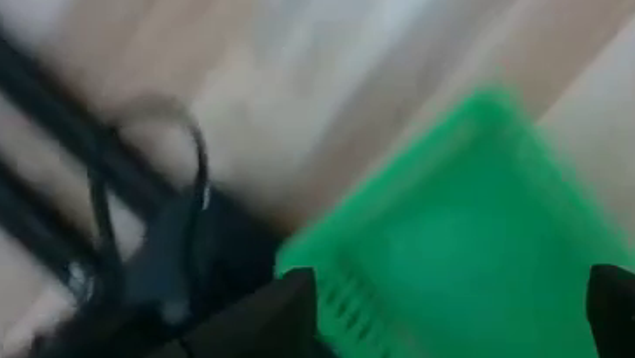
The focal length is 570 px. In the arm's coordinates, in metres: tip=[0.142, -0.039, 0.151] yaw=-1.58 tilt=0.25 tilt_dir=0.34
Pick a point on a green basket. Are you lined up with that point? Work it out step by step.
Green basket: pixel (454, 252)
Where the gripper would land: (452, 196)
Offset right in the picture ≈ 0.000 m
Offset up in the picture ≈ -0.027 m
Picture right, in the arm's axes = (cos(yaw), sin(yaw)) = (cos(-1.58), sin(-1.58)) = (-0.009, -1.000)
Picture up, in the arm's axes = (-sin(yaw), cos(yaw)) = (1.000, -0.009)
Move = offset right · picture right + offset up · picture up = 0.000 · (-0.009, -1.000) + (-0.027) · (1.000, -0.009) = (-0.027, 0.000) m
New position = tip + move = (0.142, -0.039) + (-0.027, 0.000) = (0.115, -0.039) m
Distance to move = √((-0.027)² + 0.000²) = 0.027 m
Lined up (within 0.02 m)? 0.027 ≥ 0.02, so no
